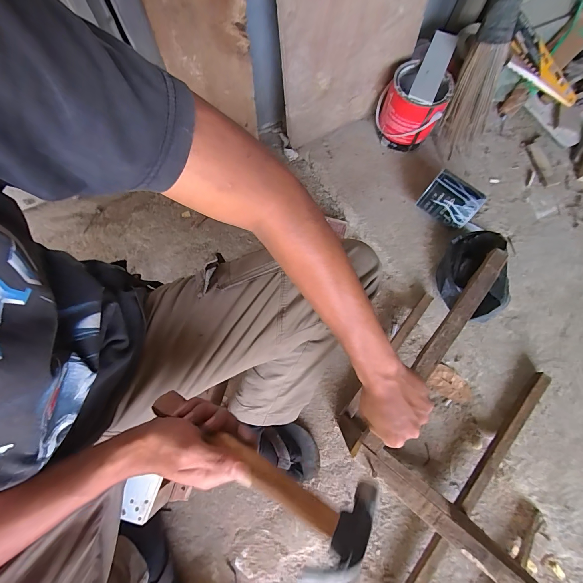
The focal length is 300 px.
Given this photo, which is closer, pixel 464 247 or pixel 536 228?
pixel 464 247

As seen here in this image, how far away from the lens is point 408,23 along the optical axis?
677mm

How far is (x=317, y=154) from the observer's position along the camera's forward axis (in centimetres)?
85.1

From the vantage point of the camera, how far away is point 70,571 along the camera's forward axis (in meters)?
0.33

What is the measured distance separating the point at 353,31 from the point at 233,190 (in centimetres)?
68.1

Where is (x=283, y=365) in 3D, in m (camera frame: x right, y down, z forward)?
(-0.014, 0.125, 0.499)

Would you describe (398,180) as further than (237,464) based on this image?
Yes

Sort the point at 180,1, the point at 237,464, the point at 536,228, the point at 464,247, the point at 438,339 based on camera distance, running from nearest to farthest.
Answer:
the point at 237,464
the point at 438,339
the point at 180,1
the point at 464,247
the point at 536,228

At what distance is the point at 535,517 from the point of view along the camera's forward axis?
0.62 metres

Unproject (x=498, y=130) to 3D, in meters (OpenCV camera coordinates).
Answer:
(0.622, -0.485, 0.872)

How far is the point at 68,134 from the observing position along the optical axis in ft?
0.57

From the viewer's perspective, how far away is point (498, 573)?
32.4 cm

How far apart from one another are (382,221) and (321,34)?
0.43 meters

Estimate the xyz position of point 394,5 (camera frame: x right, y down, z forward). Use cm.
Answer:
(22.8, -63.4, 64.2)

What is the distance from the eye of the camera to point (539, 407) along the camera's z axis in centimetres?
66.1

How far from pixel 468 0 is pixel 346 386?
113.4 centimetres

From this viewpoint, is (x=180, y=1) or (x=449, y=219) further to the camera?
(x=449, y=219)

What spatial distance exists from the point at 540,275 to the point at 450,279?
272 millimetres

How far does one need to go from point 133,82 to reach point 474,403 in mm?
817

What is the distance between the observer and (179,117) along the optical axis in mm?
201

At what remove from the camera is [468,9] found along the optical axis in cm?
85.2

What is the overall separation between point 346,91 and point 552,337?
2.625 feet

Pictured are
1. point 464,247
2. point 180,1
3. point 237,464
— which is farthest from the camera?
point 464,247
